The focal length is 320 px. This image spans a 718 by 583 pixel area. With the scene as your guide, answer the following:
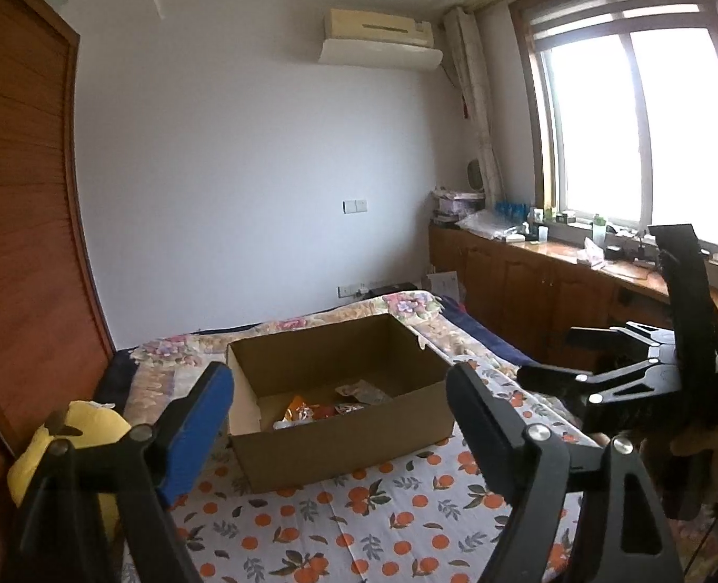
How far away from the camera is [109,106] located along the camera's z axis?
53.50 inches

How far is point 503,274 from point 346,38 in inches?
69.12

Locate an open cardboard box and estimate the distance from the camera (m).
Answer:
[344, 444], 0.374 m

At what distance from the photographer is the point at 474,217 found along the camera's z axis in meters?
2.065

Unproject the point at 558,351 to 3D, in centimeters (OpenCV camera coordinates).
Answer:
(105.3, 32.1, 145.4)

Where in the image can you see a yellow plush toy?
(76,436)

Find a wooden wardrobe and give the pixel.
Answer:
(2, 247)

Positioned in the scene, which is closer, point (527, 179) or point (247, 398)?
point (247, 398)

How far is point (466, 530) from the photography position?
0.294m

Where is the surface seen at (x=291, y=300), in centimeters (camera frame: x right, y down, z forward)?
(-47.6, 6.2, 224.8)

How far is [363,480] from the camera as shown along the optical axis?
38.9 centimetres

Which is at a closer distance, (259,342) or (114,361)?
(259,342)

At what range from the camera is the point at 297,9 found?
157.9cm

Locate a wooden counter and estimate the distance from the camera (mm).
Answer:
(581, 268), 1243 mm

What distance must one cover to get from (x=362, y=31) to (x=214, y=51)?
988mm

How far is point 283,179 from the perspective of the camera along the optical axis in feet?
6.473

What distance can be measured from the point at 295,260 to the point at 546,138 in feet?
6.212

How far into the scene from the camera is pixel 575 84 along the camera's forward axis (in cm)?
138.9

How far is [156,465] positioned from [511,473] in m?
0.100

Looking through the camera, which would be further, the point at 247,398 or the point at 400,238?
the point at 400,238

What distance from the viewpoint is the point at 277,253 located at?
211.1 cm
